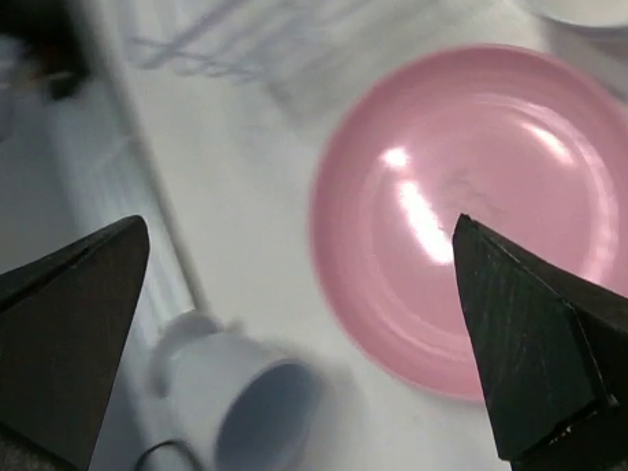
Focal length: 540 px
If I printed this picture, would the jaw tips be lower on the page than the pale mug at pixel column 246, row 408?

no

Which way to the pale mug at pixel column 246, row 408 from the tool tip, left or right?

left

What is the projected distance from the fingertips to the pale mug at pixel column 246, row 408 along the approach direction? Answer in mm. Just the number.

23

